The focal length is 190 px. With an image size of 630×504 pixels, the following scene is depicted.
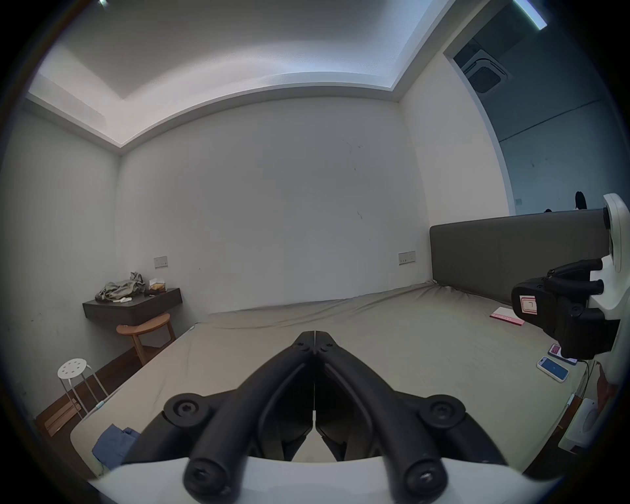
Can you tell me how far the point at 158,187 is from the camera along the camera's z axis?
50.94 inches

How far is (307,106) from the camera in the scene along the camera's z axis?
136.7 centimetres

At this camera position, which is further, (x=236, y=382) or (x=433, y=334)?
(x=433, y=334)

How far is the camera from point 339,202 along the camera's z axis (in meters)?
1.422

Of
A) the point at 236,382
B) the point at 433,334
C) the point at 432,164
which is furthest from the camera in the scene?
the point at 432,164

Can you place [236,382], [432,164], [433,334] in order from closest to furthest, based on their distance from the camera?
[236,382] → [433,334] → [432,164]

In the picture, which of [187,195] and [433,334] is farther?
[187,195]

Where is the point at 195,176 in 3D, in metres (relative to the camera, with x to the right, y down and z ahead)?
(-1.049, -0.669, 1.325)

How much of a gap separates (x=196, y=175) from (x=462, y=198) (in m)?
2.153

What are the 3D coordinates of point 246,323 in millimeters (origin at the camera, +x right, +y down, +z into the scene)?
(-466, 473, 1146)

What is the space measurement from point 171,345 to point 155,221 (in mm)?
1170

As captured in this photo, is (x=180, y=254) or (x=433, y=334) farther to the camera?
(x=180, y=254)

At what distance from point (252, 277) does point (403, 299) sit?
114.9cm

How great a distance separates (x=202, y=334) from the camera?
3.167 feet

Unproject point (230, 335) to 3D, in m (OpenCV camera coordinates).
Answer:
(-0.504, 0.491, 0.971)

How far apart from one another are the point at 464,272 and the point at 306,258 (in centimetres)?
120.3

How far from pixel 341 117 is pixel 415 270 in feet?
5.012

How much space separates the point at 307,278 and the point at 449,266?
3.757 ft

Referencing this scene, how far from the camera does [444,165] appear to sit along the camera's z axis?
115.3 cm

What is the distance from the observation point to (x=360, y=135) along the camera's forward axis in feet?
4.630

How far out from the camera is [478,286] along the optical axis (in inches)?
36.36

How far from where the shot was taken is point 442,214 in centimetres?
131.0

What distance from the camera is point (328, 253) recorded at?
143.2 centimetres
